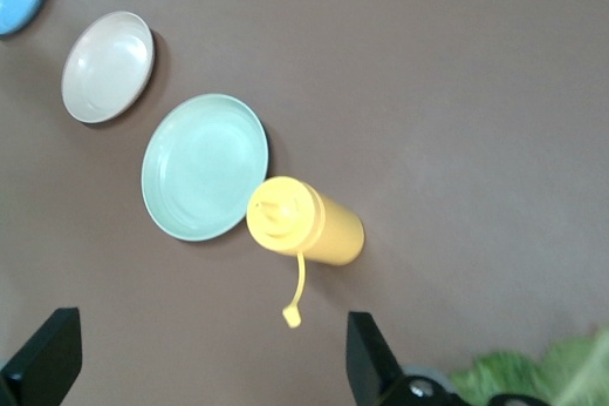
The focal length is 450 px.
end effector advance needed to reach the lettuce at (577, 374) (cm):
18.9
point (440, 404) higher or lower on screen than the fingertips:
lower
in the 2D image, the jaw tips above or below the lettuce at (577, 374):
above
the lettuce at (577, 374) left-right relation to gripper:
right
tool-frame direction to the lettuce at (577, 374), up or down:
down
